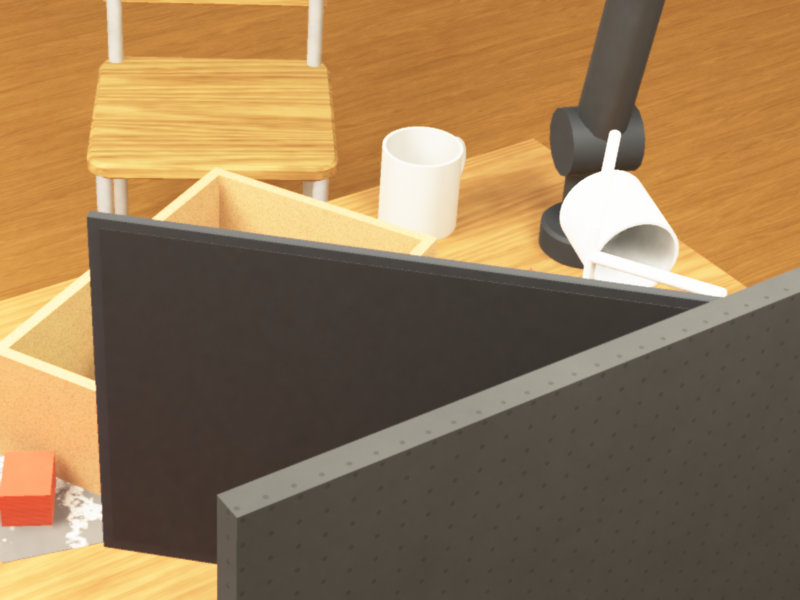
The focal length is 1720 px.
How much further away from here is the block at <28, 488> than the point at <224, 255>?

around 1.0 feet

Can you tell how far the point at <191, 533> is from the camera?

around 4.5 feet

Camera-to-mug at <420, 185> range?

around 6.2 feet

